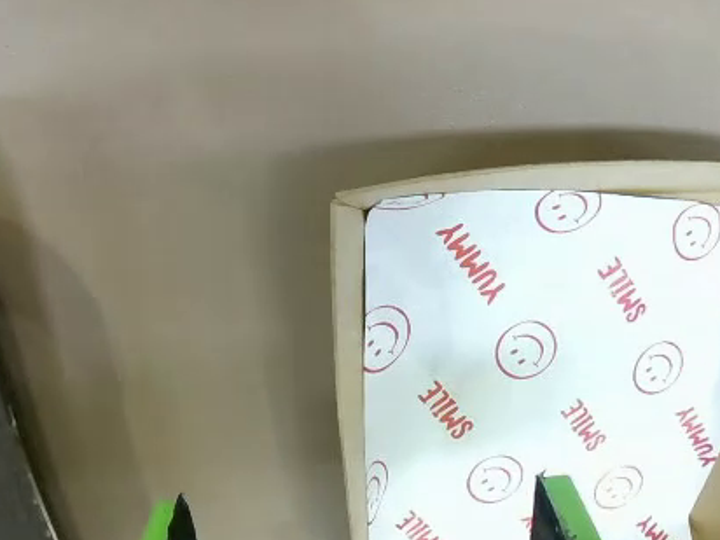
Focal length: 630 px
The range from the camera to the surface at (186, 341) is 0.164 metres.
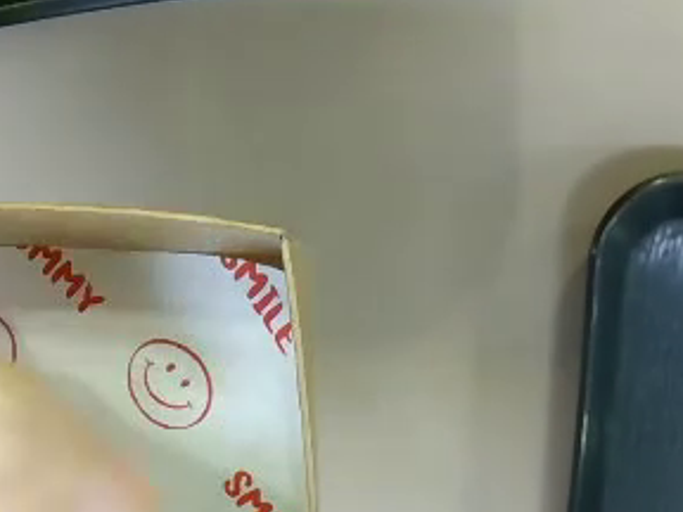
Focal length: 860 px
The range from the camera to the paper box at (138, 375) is 0.140 metres.
